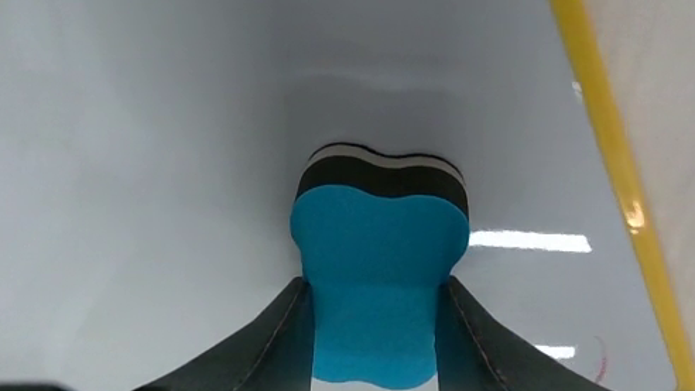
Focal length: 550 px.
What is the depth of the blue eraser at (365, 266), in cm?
14.3
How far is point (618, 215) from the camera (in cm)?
14.3
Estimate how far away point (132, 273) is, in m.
0.177
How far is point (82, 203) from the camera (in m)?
0.160
